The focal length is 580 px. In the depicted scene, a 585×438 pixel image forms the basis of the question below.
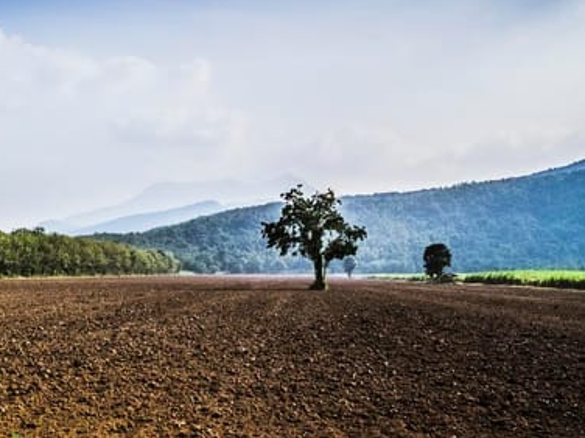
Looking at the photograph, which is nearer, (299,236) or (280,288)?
(299,236)

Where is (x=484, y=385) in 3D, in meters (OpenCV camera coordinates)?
(3.29, 2.85, 9.73)

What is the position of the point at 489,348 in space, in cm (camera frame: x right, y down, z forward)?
(484, 318, 1397)

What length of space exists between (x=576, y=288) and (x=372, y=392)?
183 feet

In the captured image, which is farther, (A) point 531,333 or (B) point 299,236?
(B) point 299,236

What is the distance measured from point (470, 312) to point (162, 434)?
2011 cm

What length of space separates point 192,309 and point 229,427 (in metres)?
18.3

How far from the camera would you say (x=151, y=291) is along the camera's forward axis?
43.1m

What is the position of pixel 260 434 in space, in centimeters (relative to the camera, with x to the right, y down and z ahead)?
(-38, 267, 722)

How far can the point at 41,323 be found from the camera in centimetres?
1868

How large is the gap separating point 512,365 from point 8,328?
13889mm

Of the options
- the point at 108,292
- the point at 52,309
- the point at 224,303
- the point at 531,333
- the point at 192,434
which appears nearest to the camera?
the point at 192,434

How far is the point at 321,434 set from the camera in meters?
7.18

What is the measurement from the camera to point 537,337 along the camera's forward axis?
16004 millimetres

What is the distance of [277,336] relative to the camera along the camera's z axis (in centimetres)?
1666

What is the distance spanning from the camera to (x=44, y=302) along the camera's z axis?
28620mm

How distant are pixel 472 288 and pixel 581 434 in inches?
2190

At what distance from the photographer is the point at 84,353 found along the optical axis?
42.9 feet

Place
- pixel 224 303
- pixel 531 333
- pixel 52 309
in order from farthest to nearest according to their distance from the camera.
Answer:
1. pixel 224 303
2. pixel 52 309
3. pixel 531 333

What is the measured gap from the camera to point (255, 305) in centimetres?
2933

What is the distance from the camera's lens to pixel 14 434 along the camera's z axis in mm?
7200

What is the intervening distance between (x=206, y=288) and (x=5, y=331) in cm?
3554
